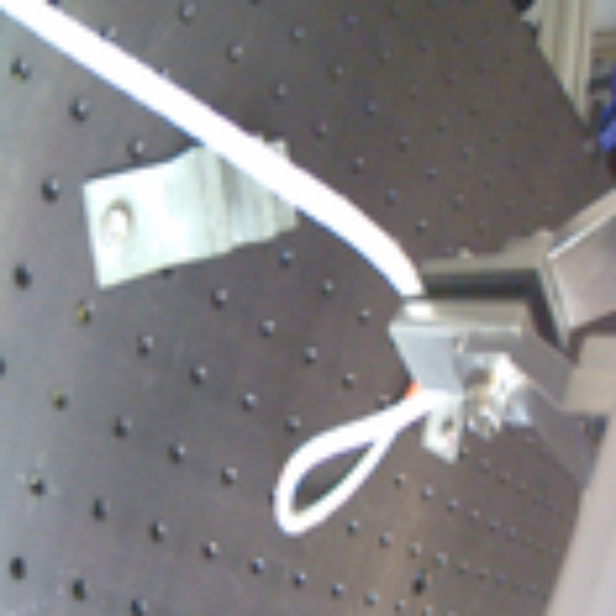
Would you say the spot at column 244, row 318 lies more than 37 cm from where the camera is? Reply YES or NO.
NO
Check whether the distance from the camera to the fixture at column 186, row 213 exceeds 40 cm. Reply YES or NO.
NO
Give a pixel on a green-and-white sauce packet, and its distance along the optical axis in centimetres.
I don't see a green-and-white sauce packet.
